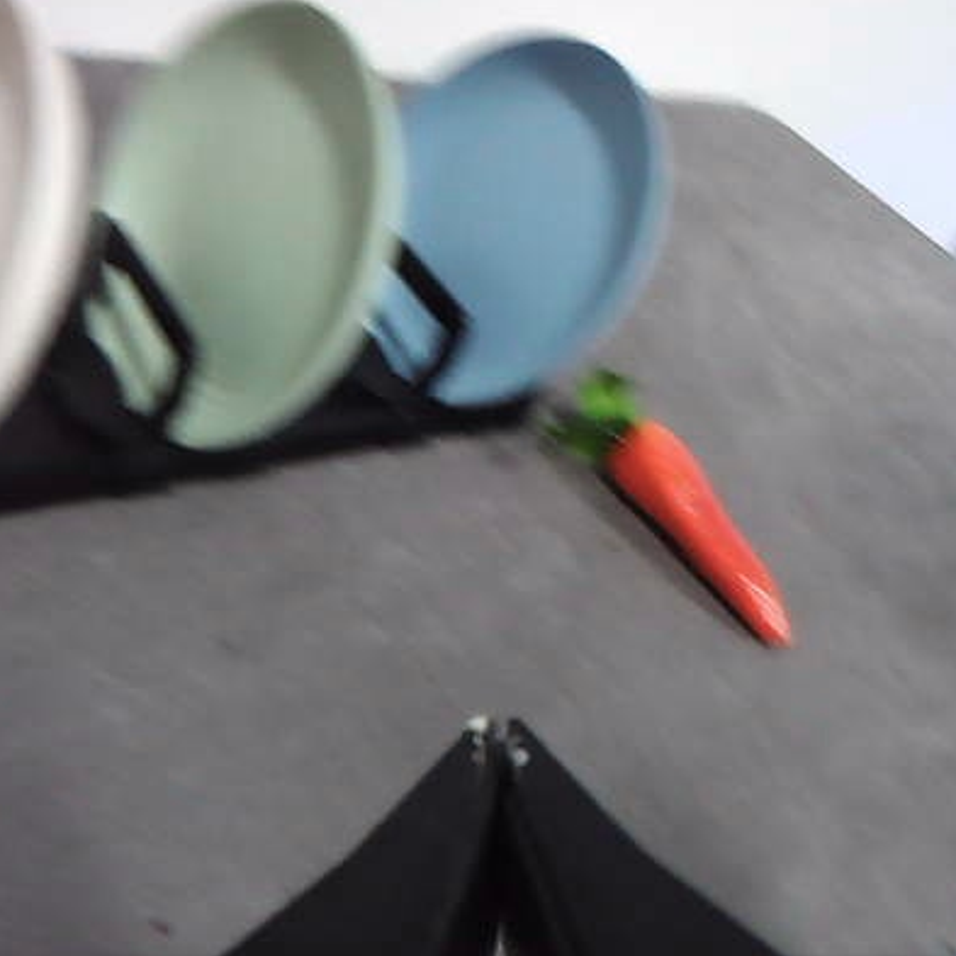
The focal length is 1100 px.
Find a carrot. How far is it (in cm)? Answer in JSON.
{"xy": [655, 470], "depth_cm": 57.8}
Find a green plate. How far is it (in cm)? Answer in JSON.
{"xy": [254, 173], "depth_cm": 51.0}
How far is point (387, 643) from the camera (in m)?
0.47
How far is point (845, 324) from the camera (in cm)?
84.1
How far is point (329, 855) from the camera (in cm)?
39.3
